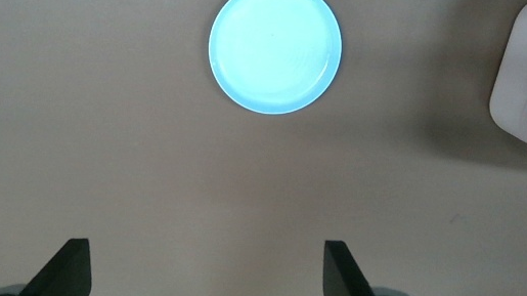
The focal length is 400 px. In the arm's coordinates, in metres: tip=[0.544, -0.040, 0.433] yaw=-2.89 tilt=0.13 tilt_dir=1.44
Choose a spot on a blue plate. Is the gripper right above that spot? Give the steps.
Blue plate: at (274, 47)
Spot straight below the gripper: (238, 95)
Offset right in the picture ≈ 0.053 m
Offset up in the picture ≈ 0.068 m
Picture right, in the arm's axes = (cos(yaw), sin(yaw)) = (cos(-2.89), sin(-2.89)) = (-0.969, -0.249)
Picture up, in the arm's axes = (-sin(yaw), cos(yaw)) = (0.249, -0.969)
Move = offset right × picture right + offset up × picture up = 0.053 × (-0.969, -0.249) + 0.068 × (0.249, -0.969) = (-0.034, -0.079) m
Target = tip + move = (0.544, -0.040) + (-0.034, -0.079) = (0.510, -0.119) m
Length of the move = √((-0.034)² + (-0.079)²) = 0.086 m
Lined up (within 0.02 m)? 0.086 ≥ 0.02, so no
